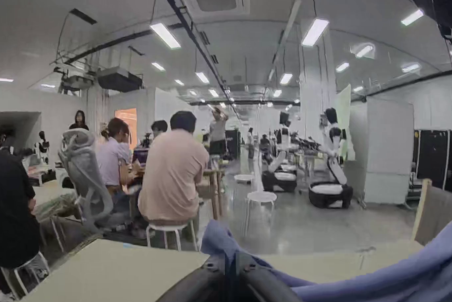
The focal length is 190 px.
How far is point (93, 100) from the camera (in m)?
5.46
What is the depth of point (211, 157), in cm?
173.2
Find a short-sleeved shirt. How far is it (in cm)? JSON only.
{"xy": [177, 159], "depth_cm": 116.8}
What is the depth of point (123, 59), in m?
5.24
